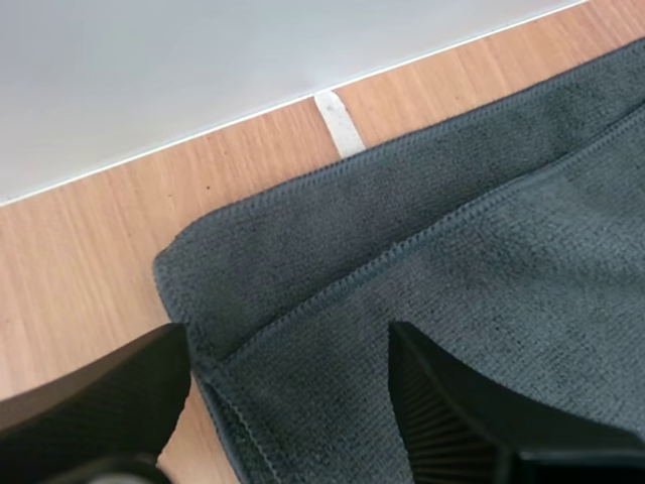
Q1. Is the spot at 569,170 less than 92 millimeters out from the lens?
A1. no

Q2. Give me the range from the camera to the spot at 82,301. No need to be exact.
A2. 14 centimeters

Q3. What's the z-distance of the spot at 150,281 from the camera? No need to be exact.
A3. 14 centimeters

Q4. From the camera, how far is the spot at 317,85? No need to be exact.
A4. 15 centimeters

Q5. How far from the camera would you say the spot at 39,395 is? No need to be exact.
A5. 8 centimeters

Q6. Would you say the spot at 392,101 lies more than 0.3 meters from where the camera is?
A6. no

